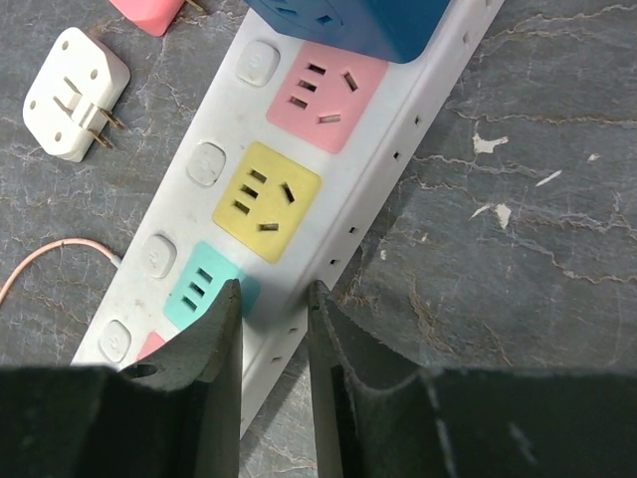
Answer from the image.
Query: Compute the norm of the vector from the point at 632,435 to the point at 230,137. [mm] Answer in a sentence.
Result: The distance from the point at 632,435 to the point at 230,137 is 145 millimeters.
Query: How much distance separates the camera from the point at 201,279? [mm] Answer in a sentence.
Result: The depth of the point at 201,279 is 158 millimeters.
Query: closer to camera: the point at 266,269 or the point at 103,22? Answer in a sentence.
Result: Comparing the point at 266,269 and the point at 103,22, the smaller distance from the camera belongs to the point at 266,269.
